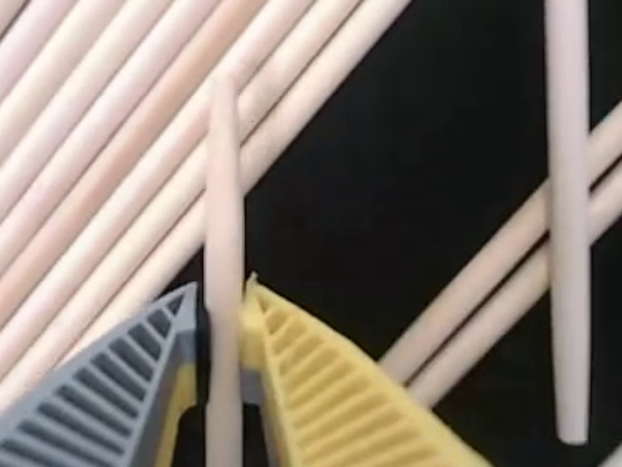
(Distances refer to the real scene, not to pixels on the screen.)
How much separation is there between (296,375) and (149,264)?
3.5 centimetres

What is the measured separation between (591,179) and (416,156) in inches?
1.12

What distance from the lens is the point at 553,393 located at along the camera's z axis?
0.138 metres

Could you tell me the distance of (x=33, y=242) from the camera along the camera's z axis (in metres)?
0.124

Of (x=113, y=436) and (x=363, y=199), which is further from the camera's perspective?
(x=363, y=199)

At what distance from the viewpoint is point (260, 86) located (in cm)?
12.0

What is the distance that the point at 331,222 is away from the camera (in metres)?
0.127

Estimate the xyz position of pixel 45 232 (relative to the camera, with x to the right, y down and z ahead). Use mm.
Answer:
(-45, 0, 123)

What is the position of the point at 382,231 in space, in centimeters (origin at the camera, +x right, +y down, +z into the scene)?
(1.2, 0.0, 12.8)

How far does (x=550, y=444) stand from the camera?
0.140 metres

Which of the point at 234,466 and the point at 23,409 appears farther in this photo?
the point at 234,466

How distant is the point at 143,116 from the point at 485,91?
55mm

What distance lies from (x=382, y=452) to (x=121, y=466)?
3.1 centimetres

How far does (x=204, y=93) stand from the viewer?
0.120 m

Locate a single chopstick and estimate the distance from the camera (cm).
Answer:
(224, 163), 12.0 cm

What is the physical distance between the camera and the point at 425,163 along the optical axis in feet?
0.411

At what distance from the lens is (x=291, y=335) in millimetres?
115
